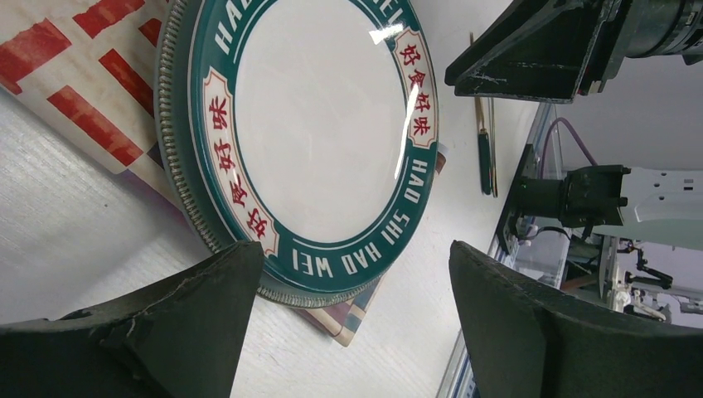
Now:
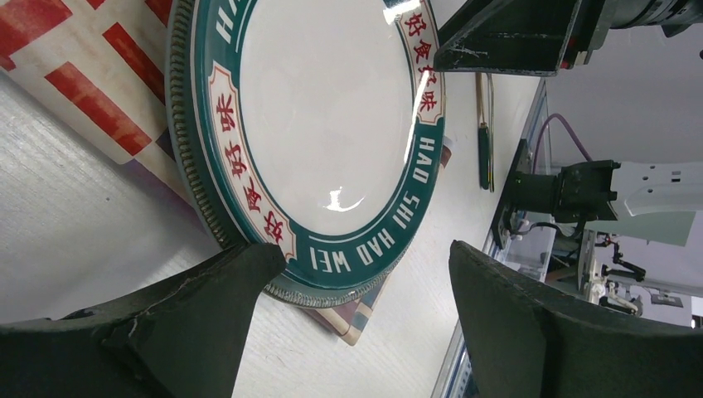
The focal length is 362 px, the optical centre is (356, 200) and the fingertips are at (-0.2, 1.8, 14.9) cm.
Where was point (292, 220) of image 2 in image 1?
[277, 221]
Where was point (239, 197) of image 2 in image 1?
[225, 191]
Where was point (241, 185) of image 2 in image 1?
[227, 179]
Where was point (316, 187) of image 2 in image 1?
[303, 192]
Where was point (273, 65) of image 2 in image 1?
[270, 78]
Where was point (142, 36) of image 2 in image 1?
[135, 60]
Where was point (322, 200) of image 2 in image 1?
[310, 209]
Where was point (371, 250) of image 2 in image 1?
[357, 261]
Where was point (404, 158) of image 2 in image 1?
[395, 178]
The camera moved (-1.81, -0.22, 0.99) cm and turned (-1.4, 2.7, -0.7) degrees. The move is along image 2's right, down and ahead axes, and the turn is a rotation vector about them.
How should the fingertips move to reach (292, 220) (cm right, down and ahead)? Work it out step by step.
Same point in image 1: (277, 221)
Lens distortion: small
Without the rotation = (277, 221) rotated by (1.4, -2.7, 0.7) degrees = (259, 211)
Disparity in x = 259 - 292 = -33 px
Pixels from centre = 259 - 356 = -97 px
Depth = (focal length × move right - pixels from centre × move ahead) / disparity = (362 × (-1.81) - (-97) × 0.99) / (-33) = (-655.22 - (-96.03)) / (-33) = -559.19 / (-33) = 16.9 cm
Right of the camera = (x - centre x) × depth / focal length = (292 - 356) × 16.9 / 362 = -3.0 cm
Down from the camera = (y - centre y) × depth / focal length = (220 - 200) × 16.9 / 362 = 0.9 cm
From the fingertips = (right, down, depth) - fingertips = (-3.0, 0.9, 16.9) - (-0.2, 1.8, 14.9) = (-2.8, -0.9, 2.0) cm
Between the fingers? no
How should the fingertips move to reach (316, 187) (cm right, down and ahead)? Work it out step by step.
Same point in image 1: (303, 192)
Lens distortion: small
Without the rotation = (303, 192) rotated by (1.4, -2.7, 0.7) degrees = (286, 182)
Disparity in x = 286 - 316 = -30 px
Pixels from centre = 286 - 356 = -70 px
Depth = (focal length × move right - pixels from centre × move ahead) / disparity = (362 × (-1.81) - (-70) × 0.99) / (-30) = (-655.22 - (-69.3)) / (-30) = -585.92 / (-30) = 19.5 cm
Right of the camera = (x - centre x) × depth / focal length = (316 - 356) × 19.5 / 362 = -2.2 cm
Down from the camera = (y - centre y) × depth / focal length = (187 - 200) × 19.5 / 362 = -0.7 cm
From the fingertips = (right, down, depth) - fingertips = (-2.2, -0.7, 19.5) - (-0.2, 1.8, 14.9) = (-2.0, -2.5, 4.6) cm
Between the fingers? no
